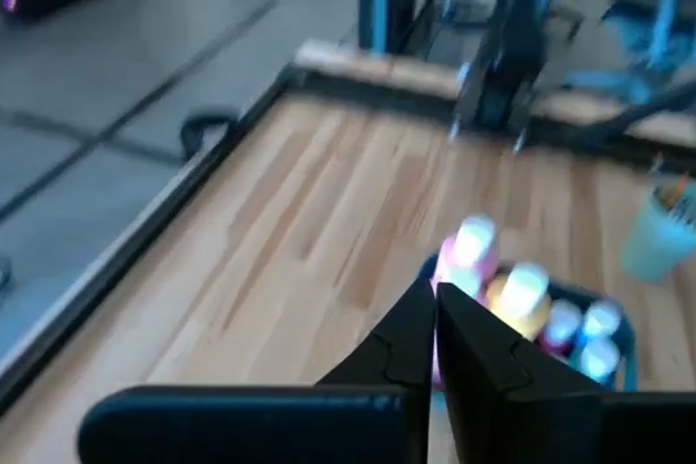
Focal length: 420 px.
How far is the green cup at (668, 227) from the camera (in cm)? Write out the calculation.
True size ≈ 7.8 cm
Edge pixels: (646, 199), (690, 254)
Size in the image = √((690 - 646)² + (254 - 199)²) = 70 px
Depth = focal length · true size / size in the image = 420 · 7.8 / 70 = 46.8 cm
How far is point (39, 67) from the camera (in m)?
2.291
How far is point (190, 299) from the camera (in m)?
0.456
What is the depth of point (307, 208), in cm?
55.9
